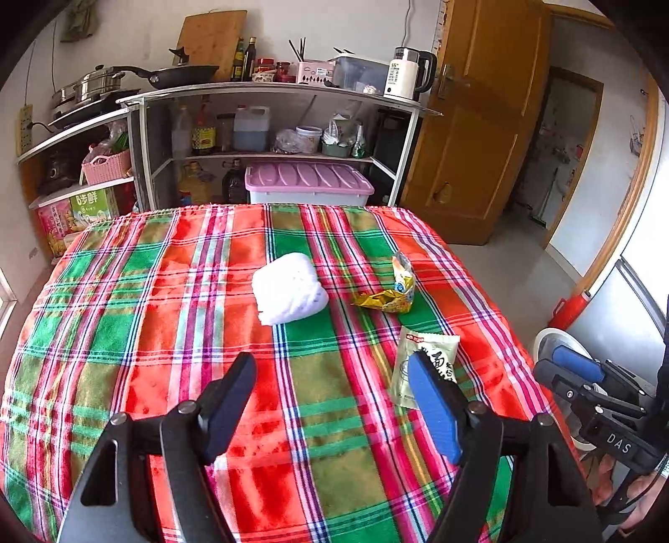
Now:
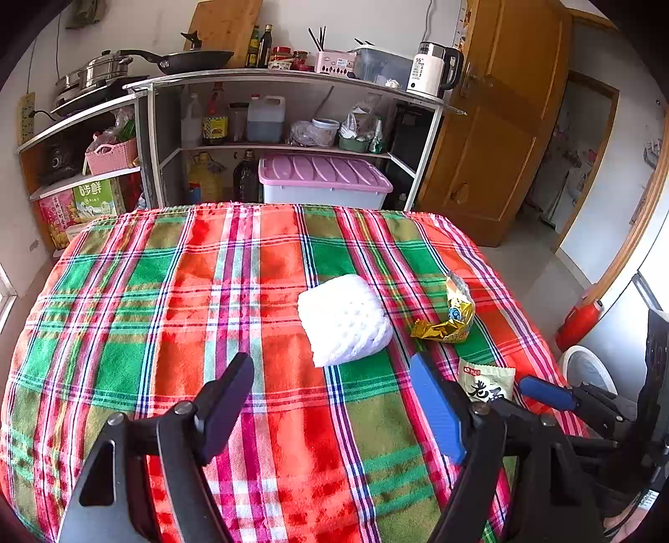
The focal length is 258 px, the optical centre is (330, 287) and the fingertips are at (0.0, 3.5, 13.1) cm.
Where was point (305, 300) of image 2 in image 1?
[257, 275]
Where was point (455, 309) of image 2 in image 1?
[400, 284]
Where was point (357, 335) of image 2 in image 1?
[294, 298]
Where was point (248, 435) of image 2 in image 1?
[205, 379]
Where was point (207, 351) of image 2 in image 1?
[181, 317]
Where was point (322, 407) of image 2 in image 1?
[268, 360]
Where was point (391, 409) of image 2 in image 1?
[329, 365]
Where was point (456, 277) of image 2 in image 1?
[402, 257]
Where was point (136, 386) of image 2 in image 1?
[124, 346]
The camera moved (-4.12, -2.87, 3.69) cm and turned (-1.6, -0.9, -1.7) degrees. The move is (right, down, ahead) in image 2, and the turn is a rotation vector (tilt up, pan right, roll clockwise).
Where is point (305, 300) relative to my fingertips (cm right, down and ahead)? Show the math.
Same point in image 1: (257, 275)
Lens distortion: small
With the camera's turn undone = (257, 275) rotated by (1.6, 0.9, 1.7) degrees = (262, 266)
Shift in x = 262 − 305 = -43 px
Pixels from centre = 262 − 330 = -68 px
Depth = (focal length × move right − pixels from centre × move ahead) / shift = (258 × (-4.12) − (-68) × 3.69) / (-43) = (-1062.96 − (-250.92)) / (-43) = -812.04 / (-43) = 18.9 cm
Right of the camera = (x − centre x) × depth / focal length = (305 − 330) × 18.9 / 258 = -1.8 cm
Down from the camera = (y − centre y) × depth / focal length = (300 − 287) × 18.9 / 258 = 1.0 cm
From the fingertips = (right, down, depth) − fingertips = (-1.8, 1.0, 18.9) − (0.0, 3.5, 13.1) = (-1.8, -2.5, 5.8) cm
Would closing now pinch that exact spot? no
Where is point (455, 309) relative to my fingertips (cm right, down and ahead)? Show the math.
Same point in image 1: (400, 284)
Lens distortion: too large to triangulate
Depth ≈ 21.4 cm
Right of the camera ≈ 11.4 cm
Down from the camera ≈ 2.0 cm
From the fingertips = (right, down, depth) − fingertips = (11.4, 2.0, 21.4) − (0.0, 3.5, 13.1) = (11.4, -1.5, 8.3) cm
Would closing now pinch that exact spot? no
